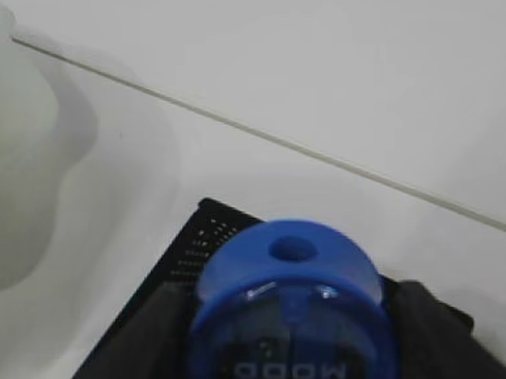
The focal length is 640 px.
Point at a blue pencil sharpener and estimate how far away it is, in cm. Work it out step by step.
Position in the image: (294, 352)
Edges: (190, 332), (392, 332)
Span in the image = 392 - 190 = 202 px
Real span: about 3.1 cm
Depth = focal length * real span / span in the image = 640 * 3.1 / 202 = 9.8 cm
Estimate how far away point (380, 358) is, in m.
0.100
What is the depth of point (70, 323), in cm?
25.9
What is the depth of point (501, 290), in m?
0.263
